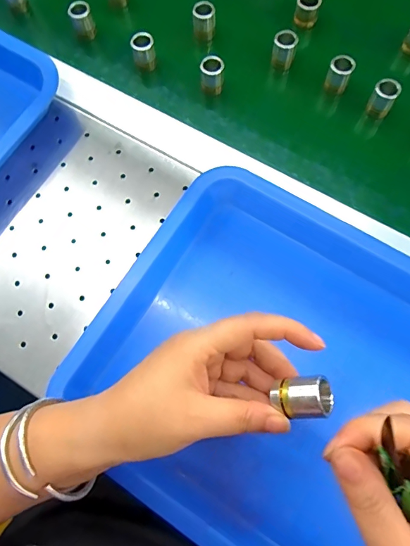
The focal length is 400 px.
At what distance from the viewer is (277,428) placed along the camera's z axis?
0.731ft

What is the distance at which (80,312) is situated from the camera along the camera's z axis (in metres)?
0.352

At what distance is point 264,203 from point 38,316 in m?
0.224

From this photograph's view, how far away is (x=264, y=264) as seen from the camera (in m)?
0.363

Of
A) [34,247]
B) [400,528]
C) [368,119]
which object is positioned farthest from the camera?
[368,119]

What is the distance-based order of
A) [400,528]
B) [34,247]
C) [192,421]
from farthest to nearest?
[34,247], [192,421], [400,528]

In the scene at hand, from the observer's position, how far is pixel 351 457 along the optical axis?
0.175 metres

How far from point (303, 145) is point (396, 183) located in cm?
10.0

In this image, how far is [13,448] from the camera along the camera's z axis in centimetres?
22.9

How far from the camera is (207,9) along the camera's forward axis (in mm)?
417

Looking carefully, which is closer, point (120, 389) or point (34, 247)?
point (120, 389)

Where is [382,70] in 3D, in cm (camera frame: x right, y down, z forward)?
(20.5, -23.5, 46.1)

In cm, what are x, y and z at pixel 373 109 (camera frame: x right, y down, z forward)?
(16.9, -16.5, 40.0)

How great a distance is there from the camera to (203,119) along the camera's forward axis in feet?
1.331

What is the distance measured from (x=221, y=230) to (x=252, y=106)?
160mm

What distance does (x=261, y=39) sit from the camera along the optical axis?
47.8cm

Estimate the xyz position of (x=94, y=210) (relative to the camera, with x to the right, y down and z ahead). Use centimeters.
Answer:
(-10.4, -6.0, 37.7)

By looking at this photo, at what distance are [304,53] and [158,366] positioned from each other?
1.358 ft

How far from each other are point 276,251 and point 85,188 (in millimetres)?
191

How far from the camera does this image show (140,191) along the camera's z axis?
0.380m

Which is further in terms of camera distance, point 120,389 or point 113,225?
point 113,225

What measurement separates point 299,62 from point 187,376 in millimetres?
401

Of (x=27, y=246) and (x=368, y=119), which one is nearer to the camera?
(x=27, y=246)
